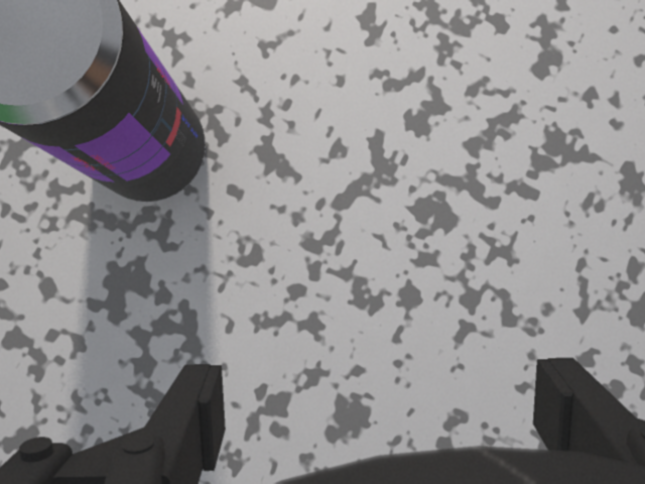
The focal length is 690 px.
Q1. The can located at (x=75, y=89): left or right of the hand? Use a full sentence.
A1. Horizontally, the can located at (x=75, y=89) is offset from the gripper to the left.

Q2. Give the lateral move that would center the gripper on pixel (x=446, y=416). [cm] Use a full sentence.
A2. For the fingers to line up with pixel (x=446, y=416), the hand should shift 4.4cm right.

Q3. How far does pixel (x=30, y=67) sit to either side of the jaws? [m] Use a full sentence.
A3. The left/right gap between the gripper fingers and pixel (x=30, y=67) measures 0.092m left.

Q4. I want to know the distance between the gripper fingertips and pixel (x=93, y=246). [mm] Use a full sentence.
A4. The separation between the fingertips and pixel (x=93, y=246) measures 219mm.

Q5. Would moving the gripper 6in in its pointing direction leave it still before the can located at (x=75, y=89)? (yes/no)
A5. No

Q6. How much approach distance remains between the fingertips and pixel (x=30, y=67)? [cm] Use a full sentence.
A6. In the pointing direction, the distance still to close between the jaws and pixel (x=30, y=67) is 7.1cm.

